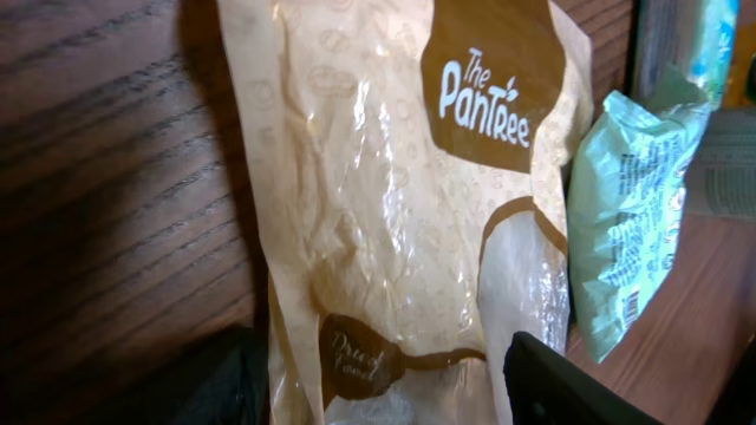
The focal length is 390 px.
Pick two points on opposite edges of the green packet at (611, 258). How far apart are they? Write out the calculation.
Physical span ≈ 12.2 cm
Opposite edges: (589, 350), (651, 98)
Span in the image = sqrt((651 - 589)^2 + (350 - 98)^2) = 260 px
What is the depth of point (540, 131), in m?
0.129
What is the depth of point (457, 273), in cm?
10.6
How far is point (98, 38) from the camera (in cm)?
7.1
